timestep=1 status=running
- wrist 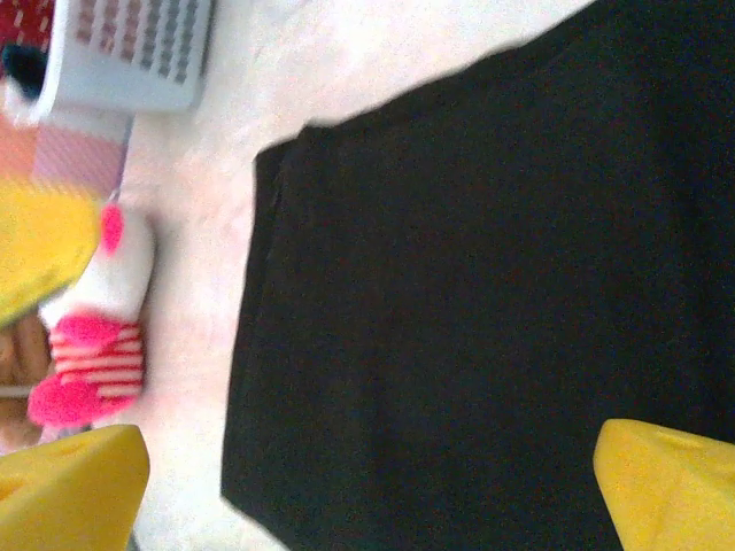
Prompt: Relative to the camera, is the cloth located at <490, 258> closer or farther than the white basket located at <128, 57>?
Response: closer

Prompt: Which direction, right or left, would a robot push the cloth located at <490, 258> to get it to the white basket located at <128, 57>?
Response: left

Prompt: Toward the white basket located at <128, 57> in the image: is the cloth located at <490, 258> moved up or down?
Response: up

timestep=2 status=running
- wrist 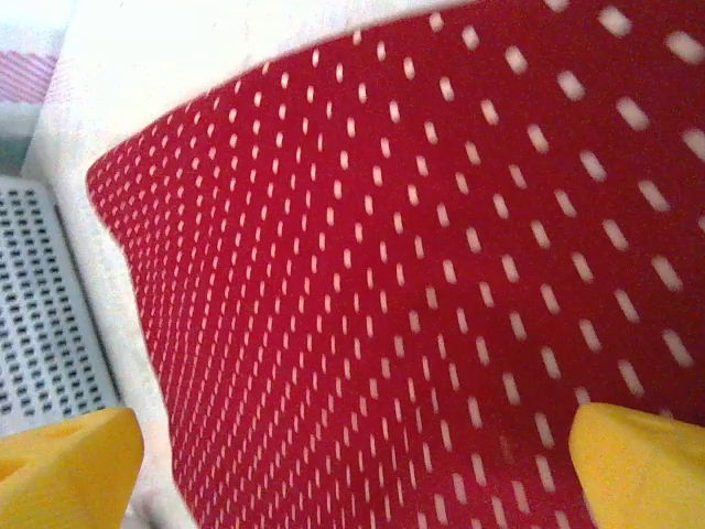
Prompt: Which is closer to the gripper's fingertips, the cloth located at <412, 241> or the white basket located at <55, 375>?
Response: cloth

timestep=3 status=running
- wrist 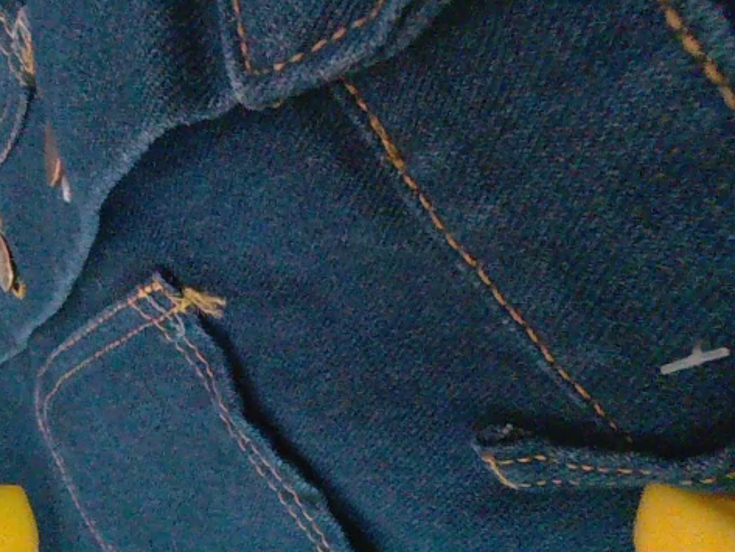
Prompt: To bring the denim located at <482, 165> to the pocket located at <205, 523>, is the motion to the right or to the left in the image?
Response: left

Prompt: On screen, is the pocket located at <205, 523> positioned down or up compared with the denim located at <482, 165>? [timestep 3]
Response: down

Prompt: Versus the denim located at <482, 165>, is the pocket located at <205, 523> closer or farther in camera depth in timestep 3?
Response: farther

